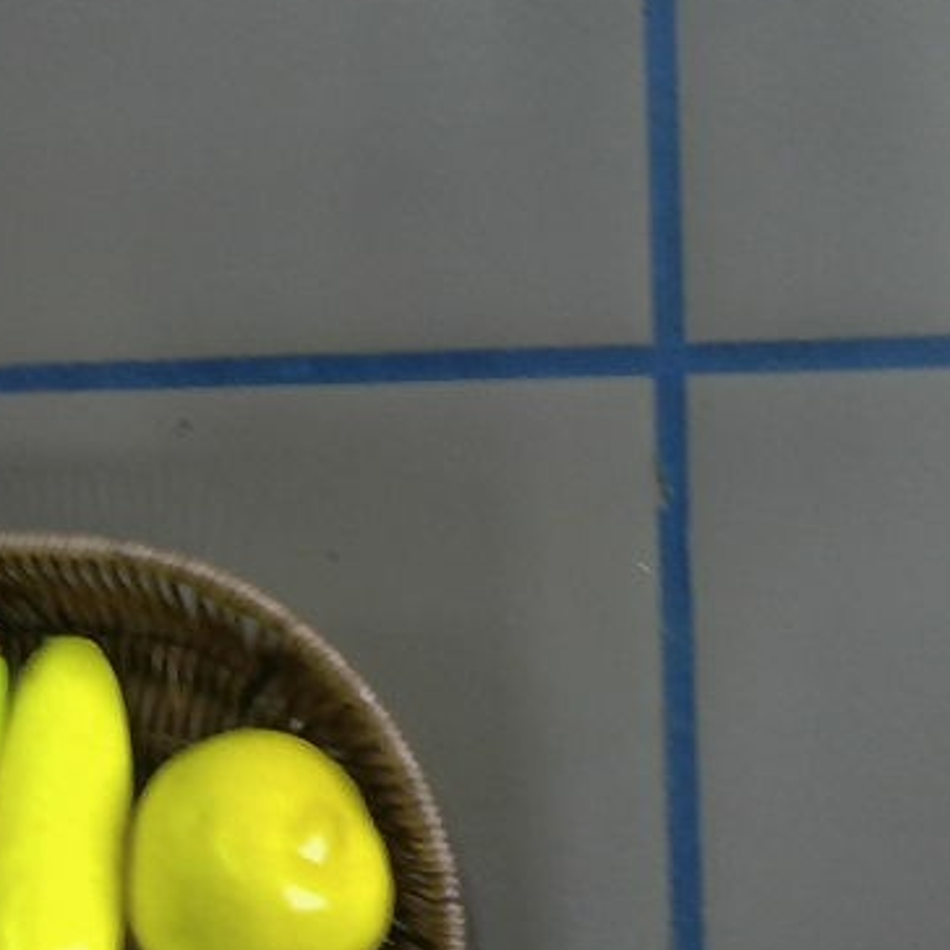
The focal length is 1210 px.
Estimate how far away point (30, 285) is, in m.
0.407
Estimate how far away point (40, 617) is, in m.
0.385
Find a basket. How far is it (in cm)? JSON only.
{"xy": [207, 653], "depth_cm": 38.3}
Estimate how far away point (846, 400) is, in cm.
37.3
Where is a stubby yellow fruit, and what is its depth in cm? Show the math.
Position in the image: (259, 862)
Edge pixels: (135, 932), (375, 823)
Span in pixels = √((375 − 135)² + (932 − 823)²) = 264 px
True span ≈ 7.0 cm
Depth = focal length × true span ÷ span in pixels = 1210 × 7.0 ÷ 264 = 32.1 cm
